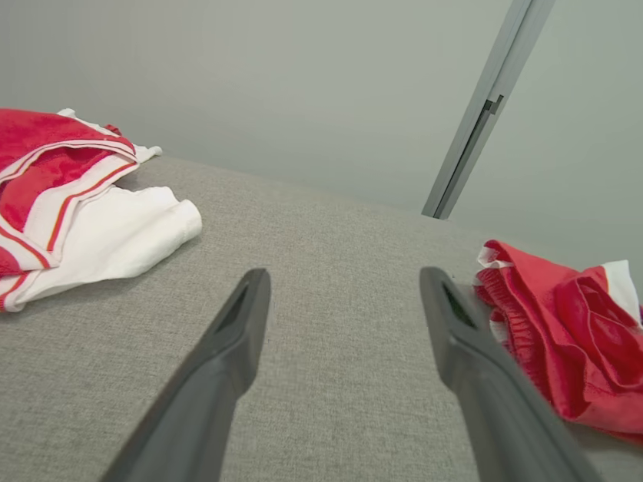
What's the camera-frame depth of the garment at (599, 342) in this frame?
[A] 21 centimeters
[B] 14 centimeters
[A]
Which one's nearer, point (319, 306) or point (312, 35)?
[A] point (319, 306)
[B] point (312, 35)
[A]
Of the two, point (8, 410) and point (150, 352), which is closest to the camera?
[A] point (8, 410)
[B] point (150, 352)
[A]
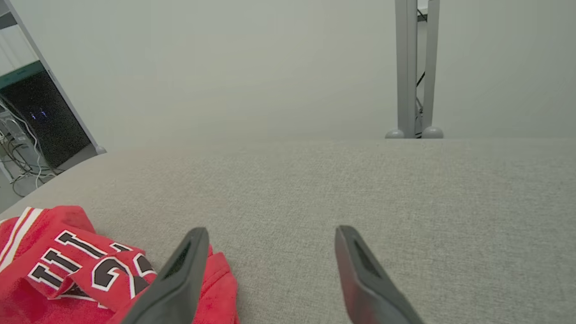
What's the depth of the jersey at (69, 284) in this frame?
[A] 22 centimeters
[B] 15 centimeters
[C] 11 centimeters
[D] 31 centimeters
[A]
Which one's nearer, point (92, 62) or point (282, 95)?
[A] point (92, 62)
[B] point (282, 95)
[B]
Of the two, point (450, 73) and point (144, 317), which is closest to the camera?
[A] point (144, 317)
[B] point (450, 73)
[A]
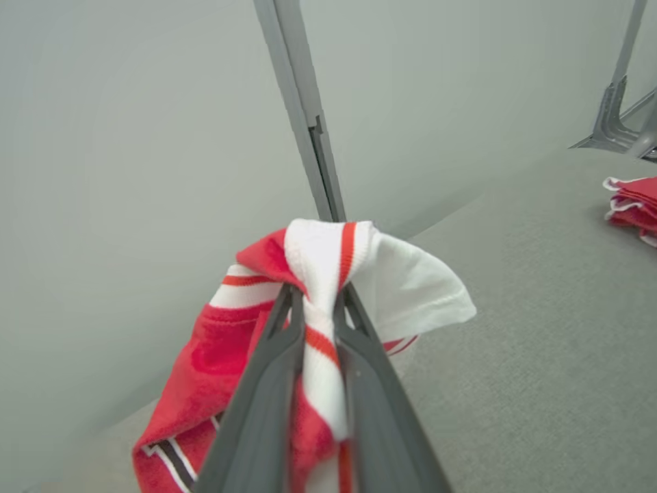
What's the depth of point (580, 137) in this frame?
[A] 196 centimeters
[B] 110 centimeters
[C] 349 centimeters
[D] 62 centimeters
[B]
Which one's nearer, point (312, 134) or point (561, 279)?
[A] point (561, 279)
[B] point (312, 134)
[A]
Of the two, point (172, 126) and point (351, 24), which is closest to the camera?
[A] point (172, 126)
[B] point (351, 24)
[A]
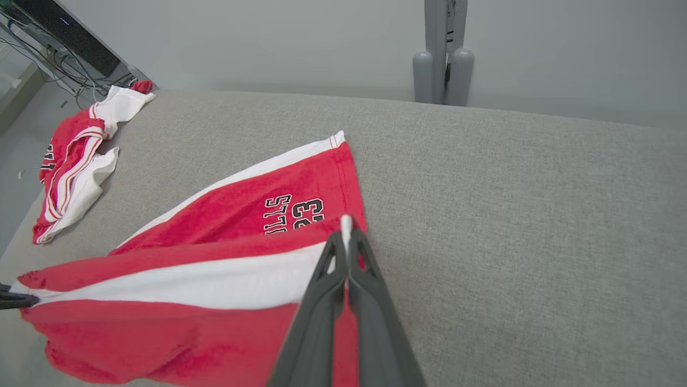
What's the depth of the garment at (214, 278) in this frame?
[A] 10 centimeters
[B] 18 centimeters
[B]
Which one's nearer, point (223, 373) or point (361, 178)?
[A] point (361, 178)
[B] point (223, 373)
[B]
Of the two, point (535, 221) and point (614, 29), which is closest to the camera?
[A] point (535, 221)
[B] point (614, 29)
[A]
